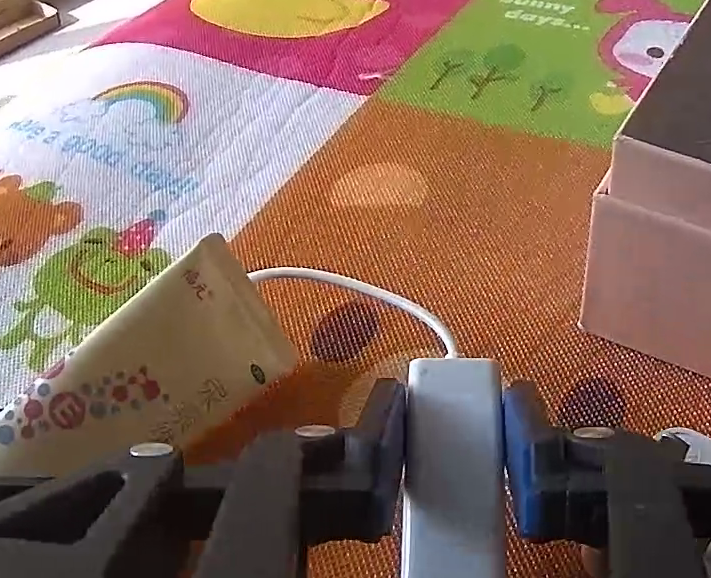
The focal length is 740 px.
Estimate the distance that separates the spot at pixel <292, 321> and the spot at pixel <51, 305>. I need it in millimetres. 89 millimetres
Is the separation between the spot at pixel <660, 185> and the camera under 99 millimetres? No
Work out how far the spot at pixel <292, 321> is from the camera's viewpoint. I need it in millimetres. 233 millimetres
What's the z-distance of the spot at pixel <554, 194> from the camera in millimetres? 260 millimetres
In this photo, does the spot at pixel <51, 305> lie less than 600 millimetres from the point the shot was taken from? Yes
how far away is the spot at pixel <37, 0> from the camera in this shot
I need it in millimetres. 1838 millimetres
